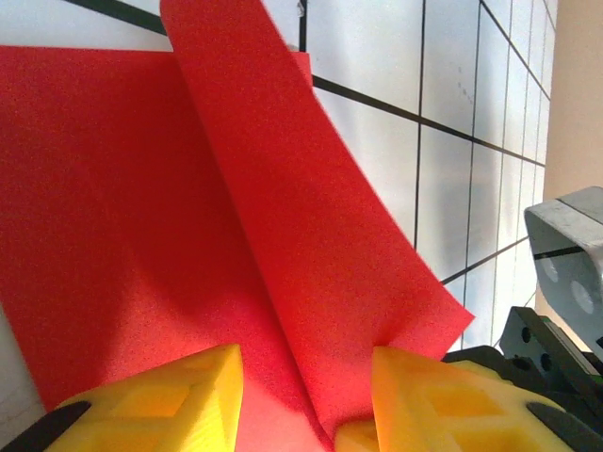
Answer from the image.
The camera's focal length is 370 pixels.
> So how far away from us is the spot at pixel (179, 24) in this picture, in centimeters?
The spot at pixel (179, 24) sits about 8 centimeters away.
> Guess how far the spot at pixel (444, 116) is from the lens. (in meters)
0.23 meters or so.
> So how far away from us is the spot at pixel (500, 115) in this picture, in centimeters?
The camera is 34 centimeters from the spot at pixel (500, 115).
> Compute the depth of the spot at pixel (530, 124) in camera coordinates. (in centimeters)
Roughly 46 centimeters.
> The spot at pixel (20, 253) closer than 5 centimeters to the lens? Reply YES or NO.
NO
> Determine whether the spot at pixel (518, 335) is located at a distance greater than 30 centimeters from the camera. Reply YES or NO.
NO
